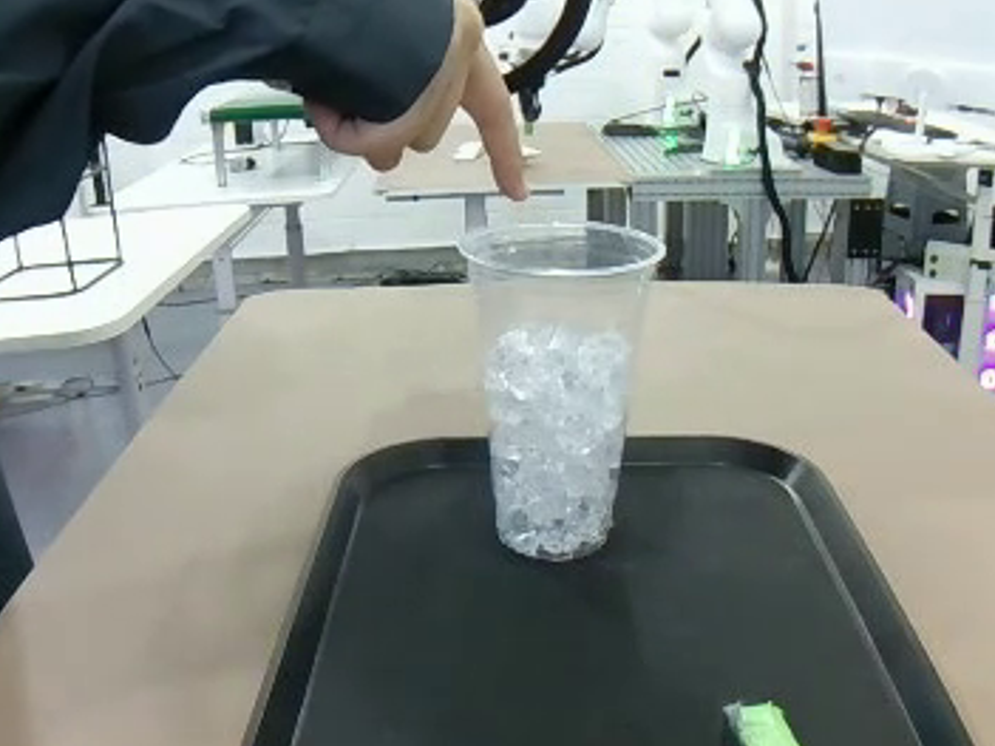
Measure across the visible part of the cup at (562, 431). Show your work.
Actual size ≈ 16.0 cm
Edges: (562, 225), (562, 560)
Size in pixels = 560 - 225 = 335 px
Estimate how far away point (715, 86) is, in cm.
233.3
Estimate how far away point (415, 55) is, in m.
0.37
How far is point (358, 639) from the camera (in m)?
0.44
